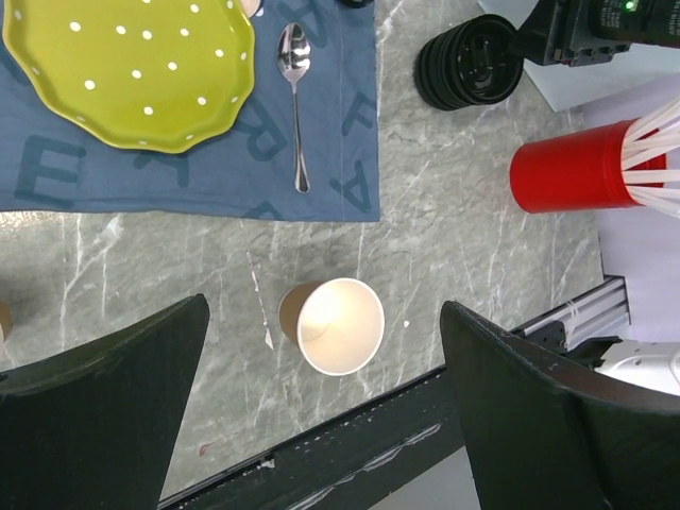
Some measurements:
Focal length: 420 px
Input: Is the gap between the camera and the surface at (189,68) smaller than 72 cm? Reply YES or NO.
Output: YES
Input: Is the gap between the camera and the surface at (193,162) smaller than 27 cm? Reply YES or NO.
Output: NO
Input: Is the gap between the camera and the surface at (146,145) smaller than 70 cm? Reply YES or NO.
Output: YES
Input: Is the gap between the camera and the surface at (488,473) smaller than 14 cm? Reply YES or NO.
Output: YES
Input: Is the gap between the camera and the surface at (35,468) smaller than 15 cm? Reply YES or NO.
Output: YES
Input: Is the gap between the camera and the surface at (371,41) smaller than 110 cm? Reply YES or NO.
Output: YES
